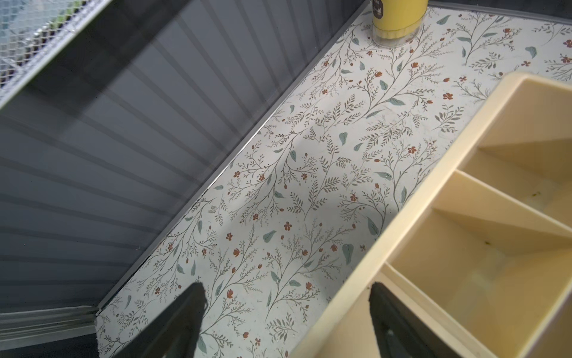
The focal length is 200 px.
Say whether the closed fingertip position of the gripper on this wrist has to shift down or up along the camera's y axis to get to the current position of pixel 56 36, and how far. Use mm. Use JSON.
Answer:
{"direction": "up", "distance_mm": 179}

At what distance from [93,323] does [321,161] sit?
69.8 cm

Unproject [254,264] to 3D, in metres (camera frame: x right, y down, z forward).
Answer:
(-0.064, 0.164, 0.407)

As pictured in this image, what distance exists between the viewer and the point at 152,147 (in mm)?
432

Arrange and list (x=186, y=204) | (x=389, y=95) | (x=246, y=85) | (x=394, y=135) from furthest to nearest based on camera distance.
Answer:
1. (x=186, y=204)
2. (x=246, y=85)
3. (x=389, y=95)
4. (x=394, y=135)

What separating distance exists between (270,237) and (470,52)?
54.2 cm

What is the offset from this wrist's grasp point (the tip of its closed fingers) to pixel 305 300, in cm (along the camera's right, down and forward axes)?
(3.4, 14.9, 25.4)

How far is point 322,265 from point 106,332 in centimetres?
54.0

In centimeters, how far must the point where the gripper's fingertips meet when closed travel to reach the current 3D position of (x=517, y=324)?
14.2

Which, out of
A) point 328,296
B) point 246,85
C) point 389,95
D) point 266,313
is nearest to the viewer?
point 328,296

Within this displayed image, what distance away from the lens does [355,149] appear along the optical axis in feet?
1.384

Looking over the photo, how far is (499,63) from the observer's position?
0.380 m

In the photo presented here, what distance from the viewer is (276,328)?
1.148 feet

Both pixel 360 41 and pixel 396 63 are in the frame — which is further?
pixel 360 41

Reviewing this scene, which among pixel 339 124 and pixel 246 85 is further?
pixel 246 85

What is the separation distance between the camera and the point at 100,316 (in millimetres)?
498

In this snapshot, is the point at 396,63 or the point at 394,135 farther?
the point at 396,63

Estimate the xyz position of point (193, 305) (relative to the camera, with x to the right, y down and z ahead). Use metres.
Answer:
(-0.039, 0.051, 0.085)

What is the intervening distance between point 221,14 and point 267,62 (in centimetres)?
14.6

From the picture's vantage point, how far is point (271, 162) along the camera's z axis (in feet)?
1.599

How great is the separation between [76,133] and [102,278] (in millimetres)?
377

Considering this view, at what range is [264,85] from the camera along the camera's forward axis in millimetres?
535

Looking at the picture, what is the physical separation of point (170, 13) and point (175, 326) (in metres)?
0.438

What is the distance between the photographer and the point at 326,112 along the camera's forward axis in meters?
0.483

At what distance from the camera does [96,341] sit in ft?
1.675

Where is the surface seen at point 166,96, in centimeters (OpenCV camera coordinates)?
(-23.8, -15.2, 39.9)

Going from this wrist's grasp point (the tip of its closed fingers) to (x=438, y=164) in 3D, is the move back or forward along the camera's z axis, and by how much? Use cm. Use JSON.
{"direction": "forward", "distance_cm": 1.9}
